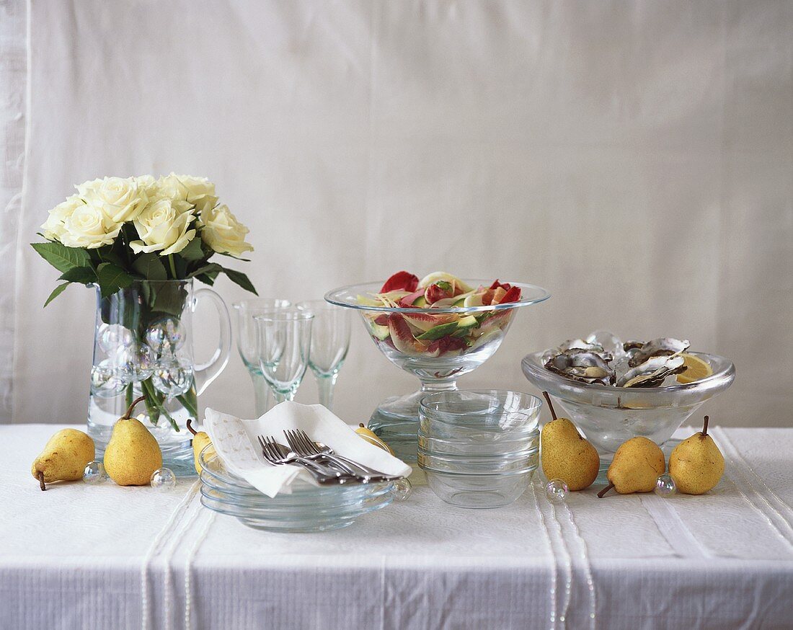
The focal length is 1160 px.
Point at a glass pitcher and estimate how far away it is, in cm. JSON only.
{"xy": [153, 363], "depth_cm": 129.2}
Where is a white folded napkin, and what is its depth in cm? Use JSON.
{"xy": [275, 427], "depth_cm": 125.0}
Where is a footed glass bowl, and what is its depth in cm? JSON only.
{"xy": [430, 350], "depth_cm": 128.9}
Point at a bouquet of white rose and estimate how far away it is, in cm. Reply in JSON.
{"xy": [143, 282], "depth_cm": 128.0}
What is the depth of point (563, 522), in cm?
115.3
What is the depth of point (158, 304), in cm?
129.2
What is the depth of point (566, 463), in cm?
122.0
